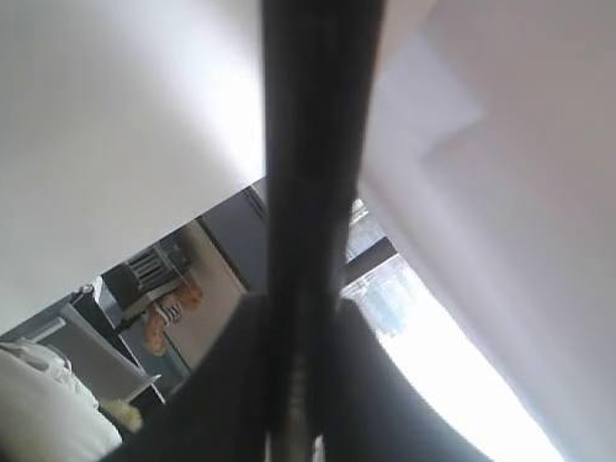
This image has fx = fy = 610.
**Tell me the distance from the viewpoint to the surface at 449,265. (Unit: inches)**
In camera coordinates, the surface at 449,265 has a depth of 25.5 in.

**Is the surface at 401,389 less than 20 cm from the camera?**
yes

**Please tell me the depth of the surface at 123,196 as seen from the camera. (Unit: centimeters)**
Along the camera's viewing axis, the surface at 123,196 is 27.7 cm out.

